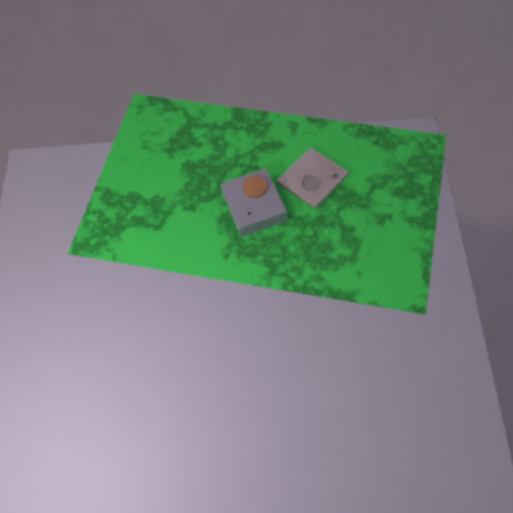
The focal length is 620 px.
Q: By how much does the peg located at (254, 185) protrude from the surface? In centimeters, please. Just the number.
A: 0.7
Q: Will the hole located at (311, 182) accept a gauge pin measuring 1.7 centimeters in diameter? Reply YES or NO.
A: YES
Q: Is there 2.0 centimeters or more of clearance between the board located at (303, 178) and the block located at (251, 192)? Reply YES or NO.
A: NO
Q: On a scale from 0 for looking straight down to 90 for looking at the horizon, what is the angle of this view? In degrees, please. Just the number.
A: 29
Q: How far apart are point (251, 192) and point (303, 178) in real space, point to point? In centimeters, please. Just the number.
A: 10.5
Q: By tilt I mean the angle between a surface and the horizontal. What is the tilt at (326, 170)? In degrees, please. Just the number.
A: 1
